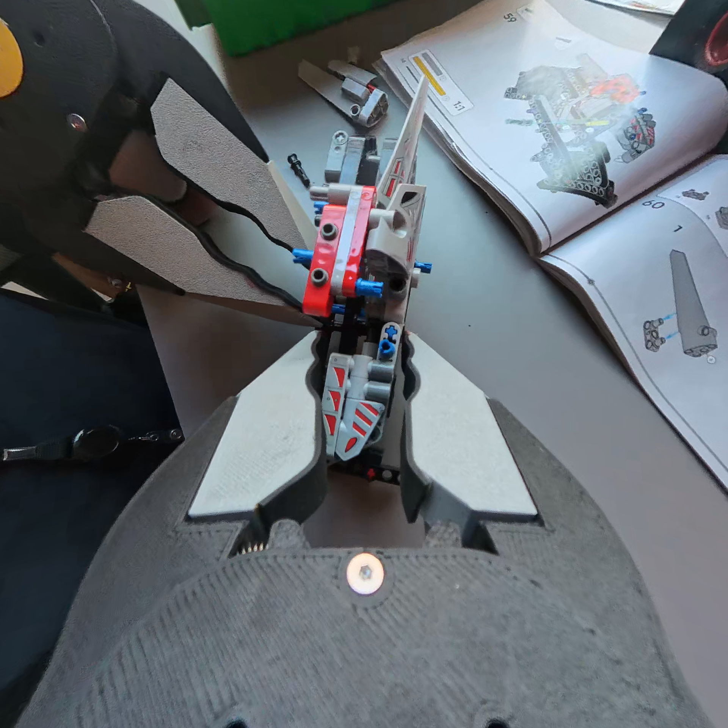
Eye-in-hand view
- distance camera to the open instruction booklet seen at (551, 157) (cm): 18.2
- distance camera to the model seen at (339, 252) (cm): 10.1
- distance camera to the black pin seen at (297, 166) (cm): 21.5
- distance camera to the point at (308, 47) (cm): 24.4
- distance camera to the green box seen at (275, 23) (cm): 23.4
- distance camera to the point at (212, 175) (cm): 12.3
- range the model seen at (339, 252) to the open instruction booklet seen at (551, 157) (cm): 16.8
